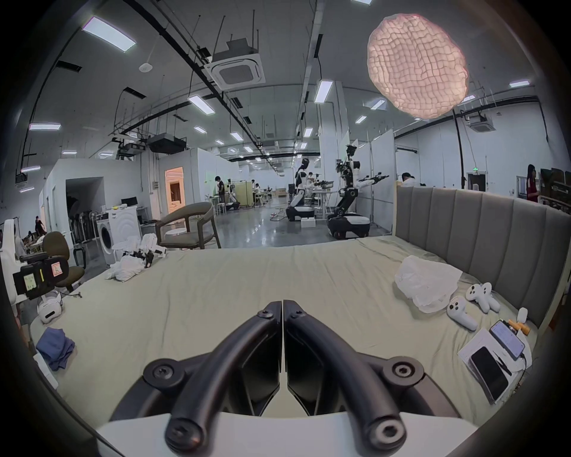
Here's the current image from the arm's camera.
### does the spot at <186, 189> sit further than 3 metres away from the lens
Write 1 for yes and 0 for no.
1

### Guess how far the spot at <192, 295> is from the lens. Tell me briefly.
Close to 0.54 metres.

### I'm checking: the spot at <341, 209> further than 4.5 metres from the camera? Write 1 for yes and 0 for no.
0

